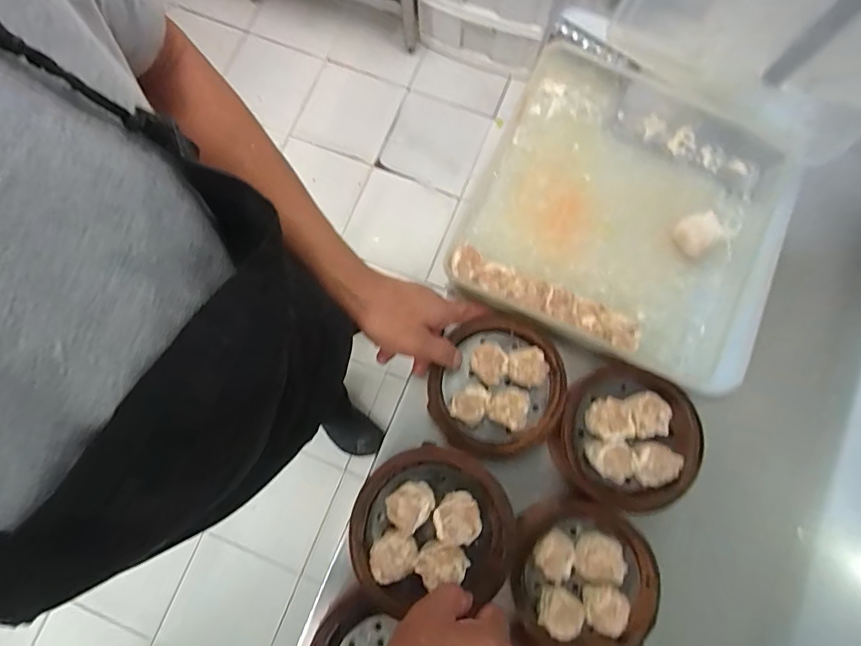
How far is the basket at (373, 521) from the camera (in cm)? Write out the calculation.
Opposite edges: (402, 451), (402, 616)
True size ~ 14.6 cm
Apparent size = 616 - 451 = 165 px
Focal length ~ 470 px
Depth = focal length * true size / apparent size = 470 * 14.6 / 165 = 41.6 cm
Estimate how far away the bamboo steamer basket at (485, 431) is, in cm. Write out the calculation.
Opposite edges: (495, 313), (495, 459)
True size ~ 15.5 cm
Apparent size = 459 - 313 = 146 px
Depth = focal length * true size / apparent size = 470 * 15.5 / 146 = 49.9 cm
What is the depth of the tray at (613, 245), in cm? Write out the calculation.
Opposite edges: (491, 157), (771, 282)
True size ~ 34.4 cm
Apparent size = sqrt((771 - 491)**2 + (282 - 157)**2) = 307 px
Depth = focal length * true size / apparent size = 470 * 34.4 / 307 = 52.7 cm
